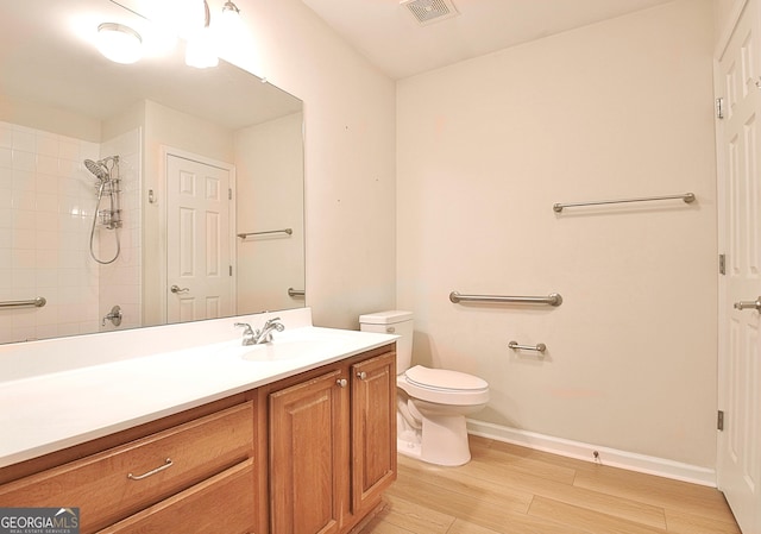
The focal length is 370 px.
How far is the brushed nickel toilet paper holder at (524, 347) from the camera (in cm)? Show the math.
Edge pixels: (507, 345), (546, 349)
Real size ≈ 24.2 cm
Apparent size = √((546 − 507)² + (349 − 345)²) = 39 px
Distance from the camera = focal length × real size / apparent size = 370 × 24.2 / 39 = 229.6 cm
